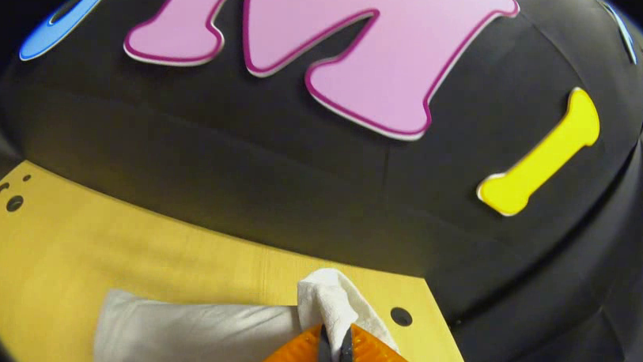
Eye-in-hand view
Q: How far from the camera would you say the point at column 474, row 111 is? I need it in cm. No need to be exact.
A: 27 centimeters
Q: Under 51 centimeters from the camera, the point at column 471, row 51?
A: Yep
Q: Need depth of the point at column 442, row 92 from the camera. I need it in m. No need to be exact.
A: 0.26 meters
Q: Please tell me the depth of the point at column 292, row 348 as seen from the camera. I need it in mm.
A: 91 millimeters
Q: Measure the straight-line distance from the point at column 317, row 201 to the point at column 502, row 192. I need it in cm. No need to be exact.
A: 32 centimeters
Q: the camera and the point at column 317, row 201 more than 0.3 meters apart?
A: Yep
